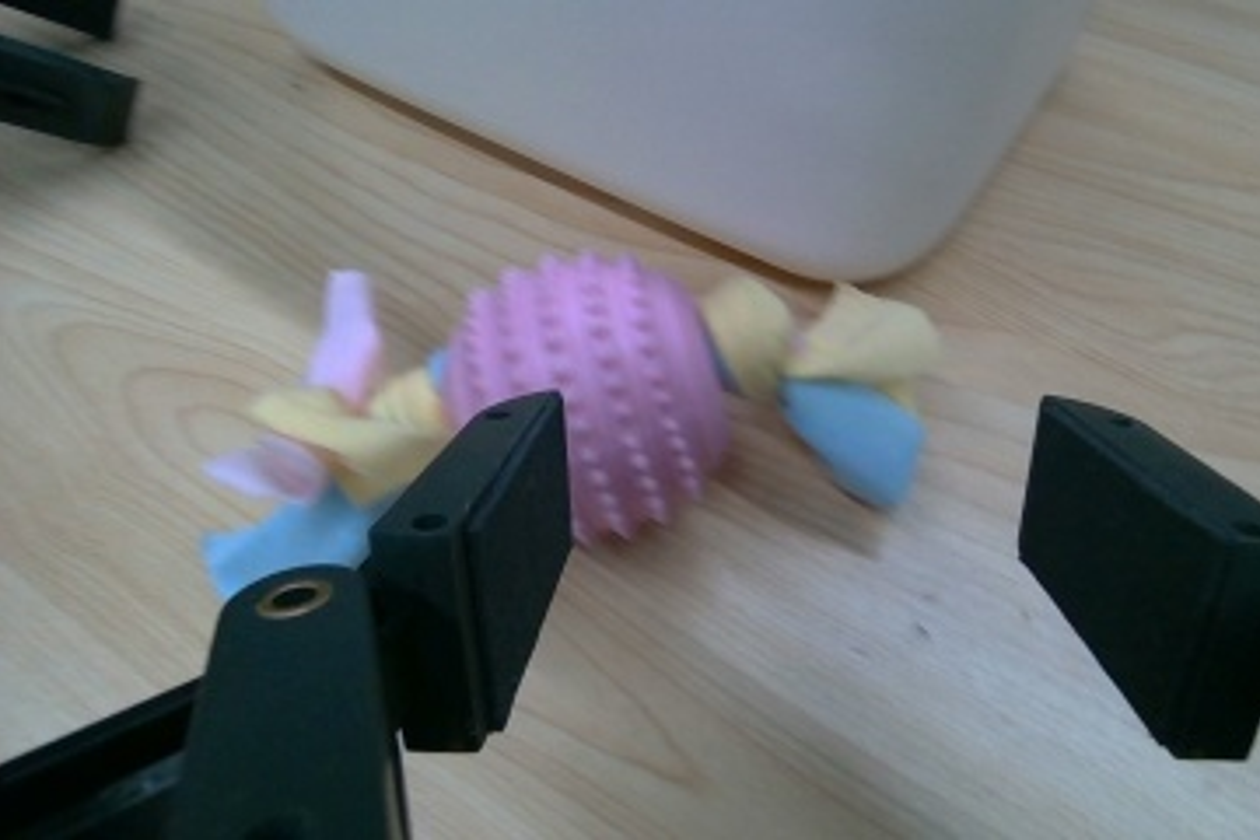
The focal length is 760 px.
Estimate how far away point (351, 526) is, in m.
0.14
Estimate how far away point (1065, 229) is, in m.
0.22
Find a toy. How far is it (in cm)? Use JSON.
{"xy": [589, 327], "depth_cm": 12.8}
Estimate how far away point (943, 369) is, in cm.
19.4
